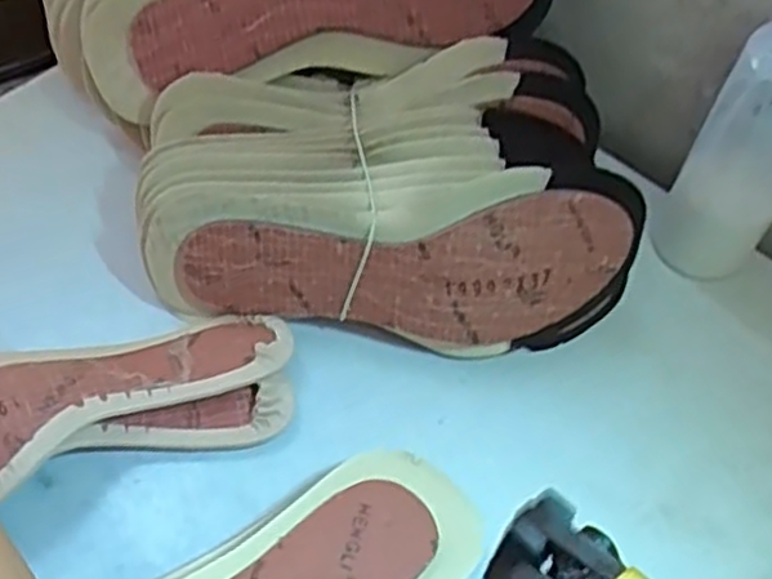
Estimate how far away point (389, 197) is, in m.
0.451
